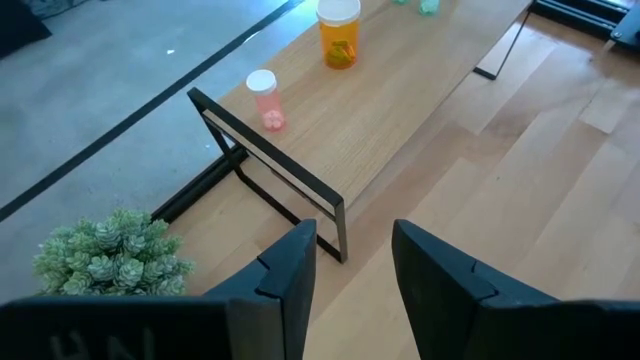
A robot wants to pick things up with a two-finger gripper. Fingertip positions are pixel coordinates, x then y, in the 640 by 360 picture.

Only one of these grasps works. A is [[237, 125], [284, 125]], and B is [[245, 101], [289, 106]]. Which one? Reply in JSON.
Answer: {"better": "B", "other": "slips"}

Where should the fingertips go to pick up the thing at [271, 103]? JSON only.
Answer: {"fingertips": [[243, 109], [290, 96]]}

